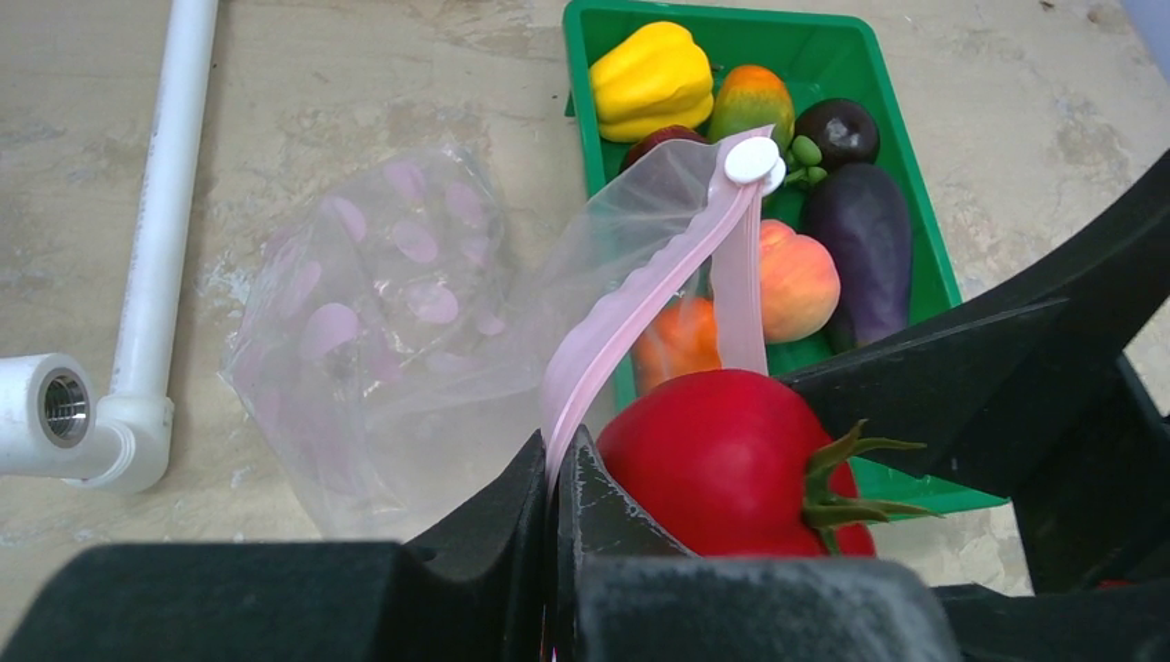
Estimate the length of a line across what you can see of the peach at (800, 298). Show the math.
Physical size ~ 6.4 cm
Edge pixels: (800, 235), (800, 338)
Size in the image = 338 - 235 = 103 px
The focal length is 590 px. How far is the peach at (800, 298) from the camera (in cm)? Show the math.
Depth = focal length * physical size / size in the image = 590 * 6.4 / 103 = 36.7 cm
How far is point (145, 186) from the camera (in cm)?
34.9
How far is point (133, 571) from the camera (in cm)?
3.1
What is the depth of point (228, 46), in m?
0.42
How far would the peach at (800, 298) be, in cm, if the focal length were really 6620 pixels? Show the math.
Depth = focal length * physical size / size in the image = 6620 * 6.4 / 103 = 411.3 cm
